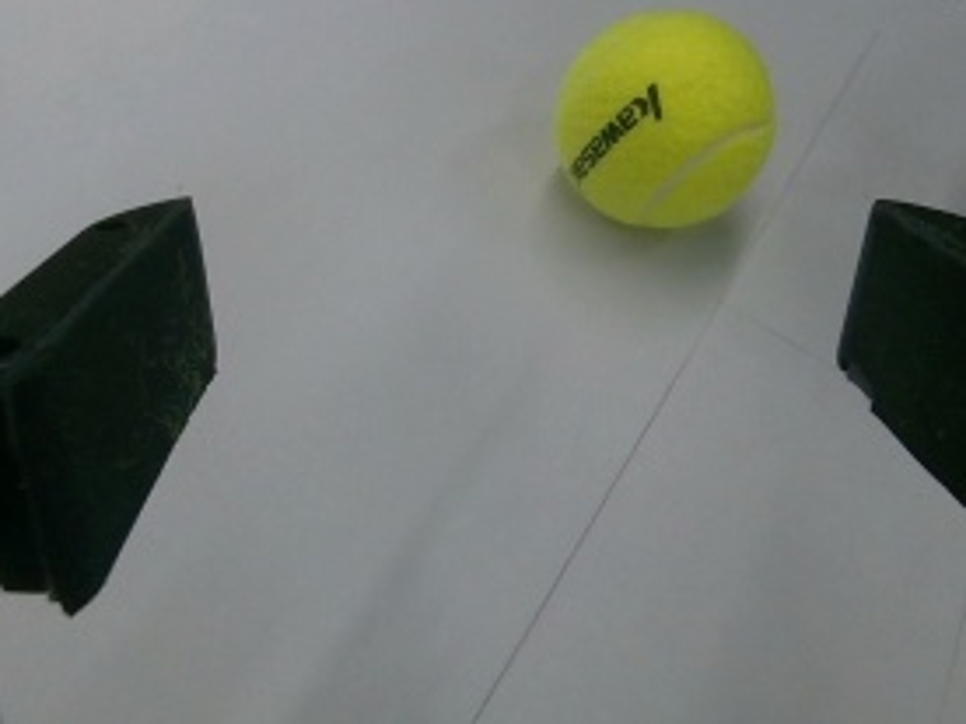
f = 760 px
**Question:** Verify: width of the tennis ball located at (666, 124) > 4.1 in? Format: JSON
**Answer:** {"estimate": false}

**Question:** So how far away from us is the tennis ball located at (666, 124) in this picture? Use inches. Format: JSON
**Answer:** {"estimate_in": 8.2}

